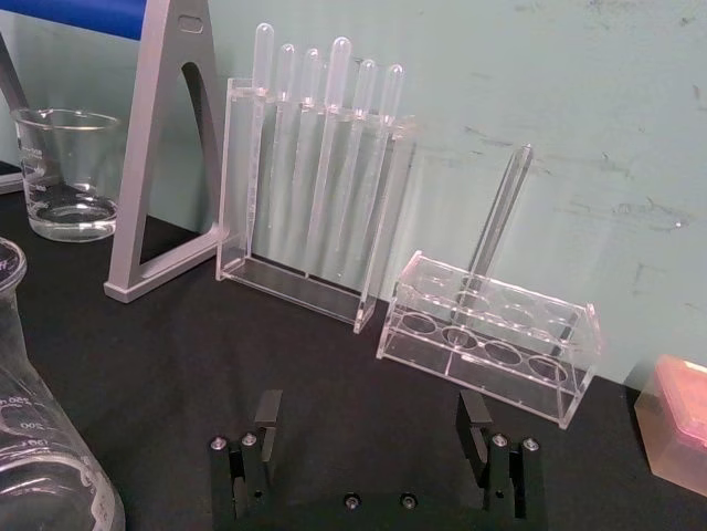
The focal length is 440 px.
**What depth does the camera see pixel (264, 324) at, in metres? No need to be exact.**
Estimated at 0.38 m.

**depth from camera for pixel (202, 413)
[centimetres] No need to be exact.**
Looks like 28 cm.

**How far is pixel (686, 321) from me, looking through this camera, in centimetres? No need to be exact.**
Estimated at 35 cm.

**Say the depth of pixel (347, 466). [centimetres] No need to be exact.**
Its depth is about 26 cm.

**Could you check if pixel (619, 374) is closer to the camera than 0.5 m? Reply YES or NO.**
YES.

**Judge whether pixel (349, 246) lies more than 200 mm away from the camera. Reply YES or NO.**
YES.

